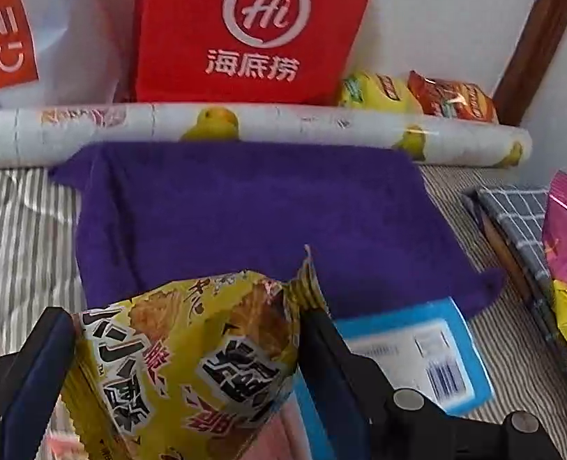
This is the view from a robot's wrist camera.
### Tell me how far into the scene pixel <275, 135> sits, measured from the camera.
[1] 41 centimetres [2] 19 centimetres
[1] 41 centimetres

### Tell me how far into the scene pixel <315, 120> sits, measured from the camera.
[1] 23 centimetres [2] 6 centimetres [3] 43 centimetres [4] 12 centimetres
[3] 43 centimetres

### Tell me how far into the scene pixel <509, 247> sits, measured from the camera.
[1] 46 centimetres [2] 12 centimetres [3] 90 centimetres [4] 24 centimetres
[1] 46 centimetres

